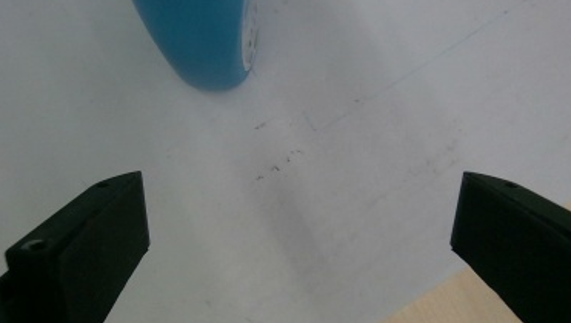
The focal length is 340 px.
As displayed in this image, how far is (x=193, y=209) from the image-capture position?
202mm

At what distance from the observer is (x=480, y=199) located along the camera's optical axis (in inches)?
3.42

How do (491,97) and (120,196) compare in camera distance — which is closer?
(120,196)

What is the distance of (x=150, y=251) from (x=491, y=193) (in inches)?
7.17

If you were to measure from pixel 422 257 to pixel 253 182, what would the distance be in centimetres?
11.7

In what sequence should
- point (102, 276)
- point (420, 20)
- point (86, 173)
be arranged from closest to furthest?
1. point (102, 276)
2. point (86, 173)
3. point (420, 20)

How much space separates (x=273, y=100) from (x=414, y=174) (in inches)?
3.96

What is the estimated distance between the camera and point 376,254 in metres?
0.211

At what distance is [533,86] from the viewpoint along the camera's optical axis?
22.4cm

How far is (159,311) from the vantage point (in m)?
0.198

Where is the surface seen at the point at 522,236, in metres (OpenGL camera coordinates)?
(0.052, -0.016, -0.075)

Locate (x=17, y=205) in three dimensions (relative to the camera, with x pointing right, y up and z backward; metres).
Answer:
(-0.163, -0.027, -0.193)

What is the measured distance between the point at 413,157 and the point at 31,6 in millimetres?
255

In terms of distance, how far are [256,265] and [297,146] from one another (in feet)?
0.254

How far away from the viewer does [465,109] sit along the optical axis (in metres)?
0.220

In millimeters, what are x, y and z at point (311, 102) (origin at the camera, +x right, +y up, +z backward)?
(16, 37, -211)

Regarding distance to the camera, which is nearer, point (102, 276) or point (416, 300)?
point (102, 276)

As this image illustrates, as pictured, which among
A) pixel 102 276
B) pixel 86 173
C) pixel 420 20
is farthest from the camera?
pixel 420 20

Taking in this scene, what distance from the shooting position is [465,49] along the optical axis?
0.725ft

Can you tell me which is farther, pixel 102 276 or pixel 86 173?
pixel 86 173

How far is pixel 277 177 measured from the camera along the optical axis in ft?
0.680

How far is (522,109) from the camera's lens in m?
0.223

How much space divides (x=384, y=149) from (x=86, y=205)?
0.178 m
